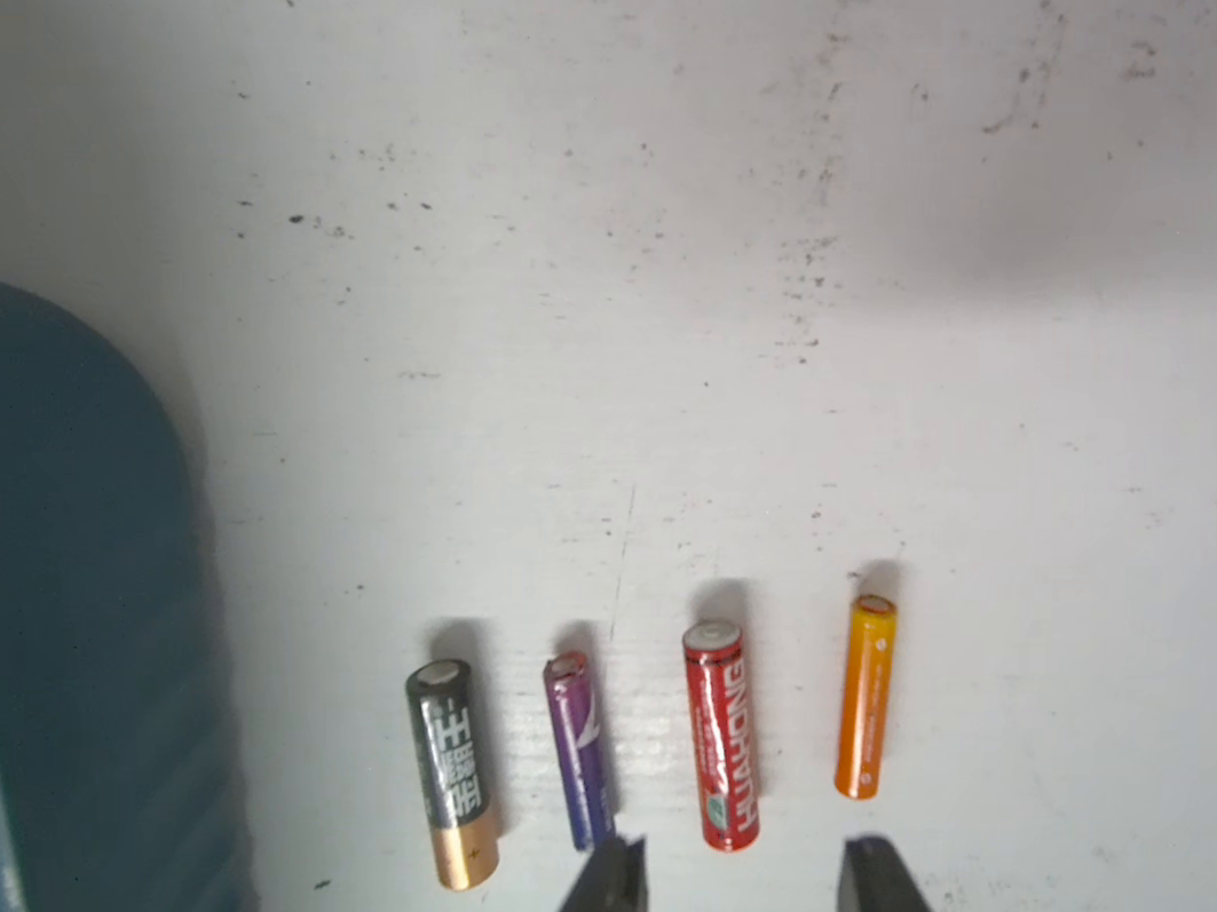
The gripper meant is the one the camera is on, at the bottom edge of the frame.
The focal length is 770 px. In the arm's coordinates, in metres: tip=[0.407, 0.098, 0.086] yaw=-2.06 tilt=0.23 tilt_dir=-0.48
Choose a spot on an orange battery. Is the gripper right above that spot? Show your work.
Orange battery: pixel (871, 643)
Spot straight below the gripper: (731, 596)
Offset right in the picture: about 0.031 m
Offset up in the picture: about -0.006 m
Picture right, in the arm's axes = (cos(yaw), sin(yaw)) = (cos(-2.06), sin(-2.06)) = (-0.470, -0.883)
Picture up, in the arm's axes = (-sin(yaw), cos(yaw)) = (0.883, -0.470)
Move = offset right * picture right + offset up * picture up = 0.031 * (-0.470, -0.883) + (-0.006) * (0.883, -0.470) = (-0.020, -0.025) m
New position = tip + move = (0.407, 0.098) + (-0.020, -0.025) = (0.387, 0.073) m
Length of the move = sqrt((-0.020)^2 + (-0.025)^2) = 0.032 m
Lined up (within 0.02 m)? 0.032 >= 0.02, so no
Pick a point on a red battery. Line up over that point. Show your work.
Red battery: pixel (718, 691)
Spot straight below the gripper: (731, 596)
Offset right in the picture: about -0.002 m
Offset up in the picture: about -0.015 m
Picture right, in the arm's axes = (cos(yaw), sin(yaw)) = (cos(-2.06), sin(-2.06)) = (-0.470, -0.883)
Picture up, in the arm's axes = (-sin(yaw), cos(yaw)) = (0.883, -0.470)
Move = offset right * picture right + offset up * picture up = -0.002 * (-0.470, -0.883) + (-0.015) * (0.883, -0.470) = (-0.012, 0.009) m
New position = tip + move = (0.407, 0.098) + (-0.012, 0.009) = (0.395, 0.107) m
Length of the move = sqrt((-0.012)^2 + 0.009^2) = 0.015 m
Lined up already (within 0.02 m)? 0.015 < 0.02, so yes
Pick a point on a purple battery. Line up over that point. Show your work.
Purple battery: pixel (574, 706)
Spot straight below the gripper: (731, 596)
Offset right in the picture: about -0.034 m
Offset up in the picture: about -0.021 m
Picture right, in the arm's axes = (cos(yaw), sin(yaw)) = (cos(-2.06), sin(-2.06)) = (-0.470, -0.883)
Picture up, in the arm's axes = (-sin(yaw), cos(yaw)) = (0.883, -0.470)
Move = offset right * picture right + offset up * picture up = -0.034 * (-0.470, -0.883) + (-0.021) * (0.883, -0.470) = (-0.003, 0.040) m
New position = tip + move = (0.407, 0.098) + (-0.003, 0.040) = (0.404, 0.138) m
Length of the move = sqrt((-0.003)^2 + 0.040^2) = 0.040 m
Lined up already (within 0.02 m)? 0.040 >= 0.02, so no
